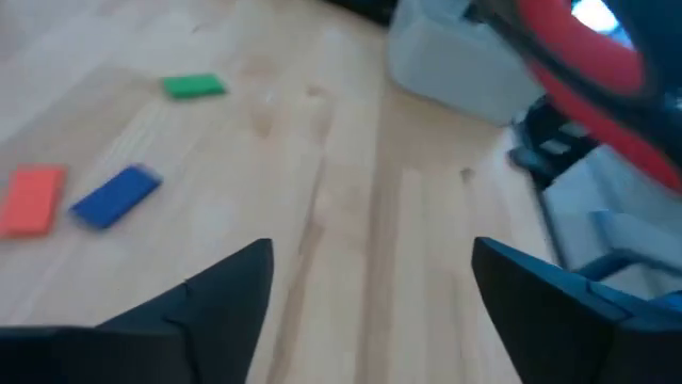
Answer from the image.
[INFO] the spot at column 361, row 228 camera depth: 0.26 metres.
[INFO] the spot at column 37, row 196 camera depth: 0.19 metres.
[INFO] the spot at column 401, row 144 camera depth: 0.34 metres.
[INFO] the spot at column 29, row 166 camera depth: 0.20 metres.
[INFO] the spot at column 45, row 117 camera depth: 0.22 metres.
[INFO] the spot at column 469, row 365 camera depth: 0.22 metres.
